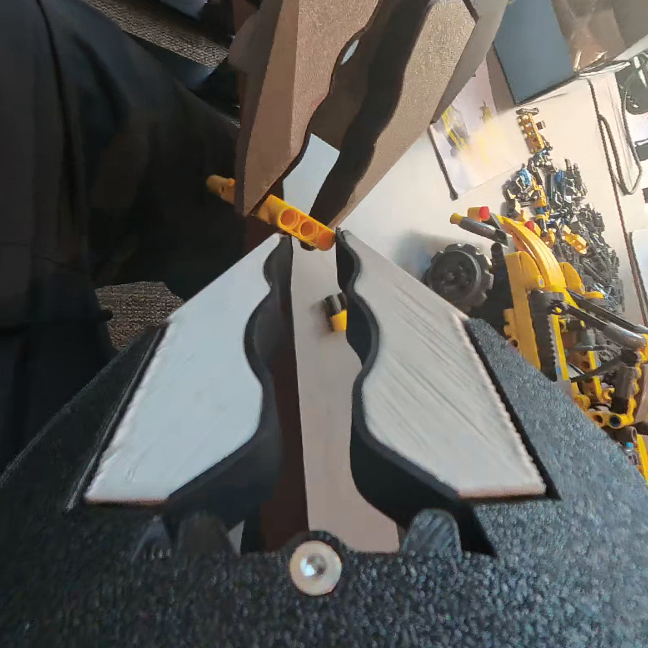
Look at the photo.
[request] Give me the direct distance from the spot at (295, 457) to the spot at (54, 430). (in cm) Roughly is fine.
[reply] 13 cm
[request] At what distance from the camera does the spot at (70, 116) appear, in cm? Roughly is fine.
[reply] 23 cm
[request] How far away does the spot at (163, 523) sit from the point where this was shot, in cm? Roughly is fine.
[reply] 6 cm
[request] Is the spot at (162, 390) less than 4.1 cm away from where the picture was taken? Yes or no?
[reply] No
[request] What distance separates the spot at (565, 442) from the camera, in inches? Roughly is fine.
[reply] 3 in
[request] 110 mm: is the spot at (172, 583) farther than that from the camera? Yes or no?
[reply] No
